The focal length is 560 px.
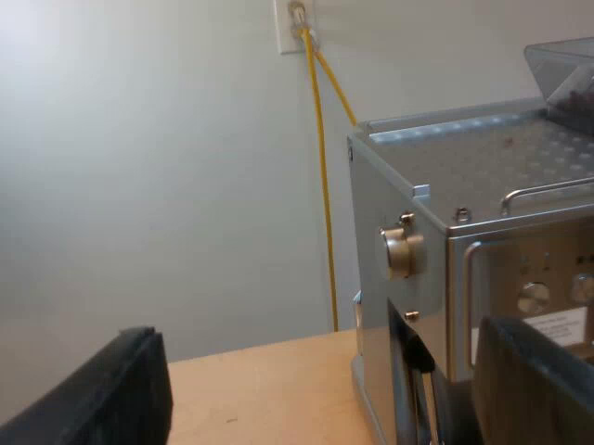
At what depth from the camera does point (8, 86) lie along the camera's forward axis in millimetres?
1078

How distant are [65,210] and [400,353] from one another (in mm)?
935

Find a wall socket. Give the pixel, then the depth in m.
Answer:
[292,23], 1.103 m

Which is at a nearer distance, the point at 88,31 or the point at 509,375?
the point at 509,375

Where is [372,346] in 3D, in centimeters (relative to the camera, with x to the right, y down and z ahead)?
(6.4, 10.3, 52.8)

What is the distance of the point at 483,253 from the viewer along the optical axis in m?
0.294

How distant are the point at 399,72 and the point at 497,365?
3.738 ft

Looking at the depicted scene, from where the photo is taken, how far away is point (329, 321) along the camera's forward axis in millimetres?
1363

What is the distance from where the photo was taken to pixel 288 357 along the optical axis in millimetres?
755

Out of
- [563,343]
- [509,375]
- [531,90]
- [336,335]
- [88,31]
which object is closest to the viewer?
[509,375]

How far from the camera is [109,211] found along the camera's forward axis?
1191mm

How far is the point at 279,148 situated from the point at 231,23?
0.859 ft

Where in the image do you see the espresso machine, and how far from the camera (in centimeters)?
[436, 167], 39.2 centimeters

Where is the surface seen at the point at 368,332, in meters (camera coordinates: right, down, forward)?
(0.062, 0.092, 0.538)

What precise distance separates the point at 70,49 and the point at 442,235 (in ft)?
3.248

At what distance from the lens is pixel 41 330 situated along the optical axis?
1.261 m

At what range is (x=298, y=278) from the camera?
1305mm

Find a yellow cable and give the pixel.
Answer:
(325, 185)

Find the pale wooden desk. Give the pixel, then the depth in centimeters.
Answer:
(260, 385), 70.5 centimeters

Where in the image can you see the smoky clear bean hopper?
(561, 74)

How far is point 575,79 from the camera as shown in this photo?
16.59 inches

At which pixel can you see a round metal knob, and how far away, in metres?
(402, 251), 0.371 metres

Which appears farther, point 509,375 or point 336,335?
point 336,335
